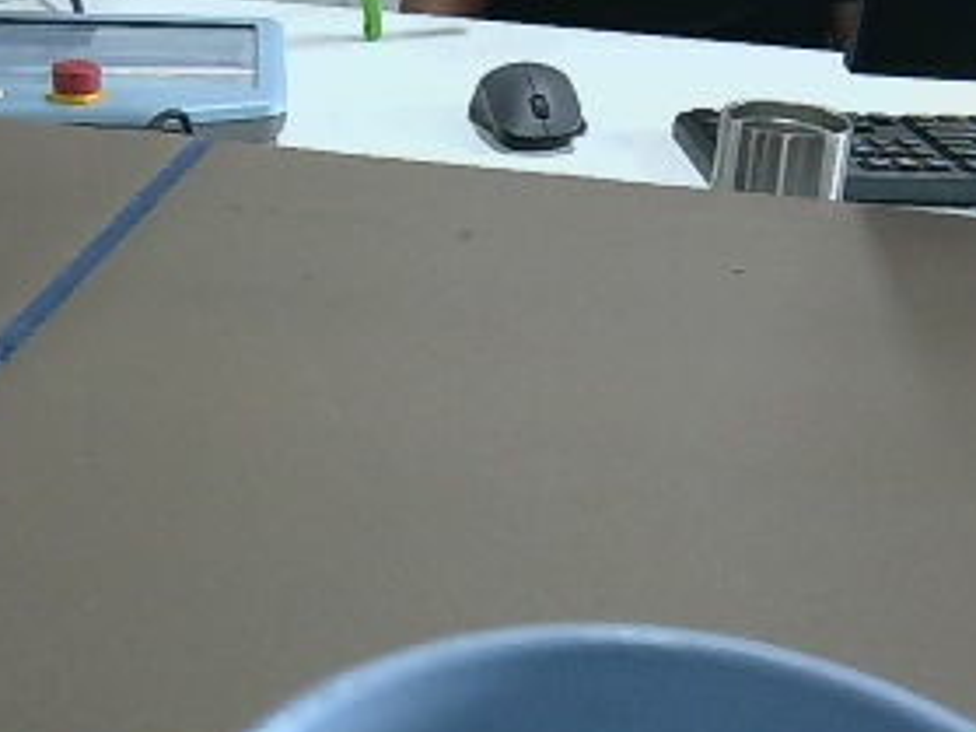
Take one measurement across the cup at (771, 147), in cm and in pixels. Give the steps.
Physical span ≈ 5.4 cm
Edge pixels: (718, 142), (843, 154)
Span in pixels = sqrt((843 - 718)^2 + (154 - 142)^2) = 126 px
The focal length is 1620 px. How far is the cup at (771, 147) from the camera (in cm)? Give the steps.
Distance = focal length * physical span / span in pixels = 1620 * 5.4 / 126 = 69.4 cm
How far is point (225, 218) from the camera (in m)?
0.605
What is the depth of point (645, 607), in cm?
38.4
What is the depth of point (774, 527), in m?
0.423
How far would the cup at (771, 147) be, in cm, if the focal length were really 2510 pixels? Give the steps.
Distance = focal length * physical span / span in pixels = 2510 * 5.4 / 126 = 107.6 cm
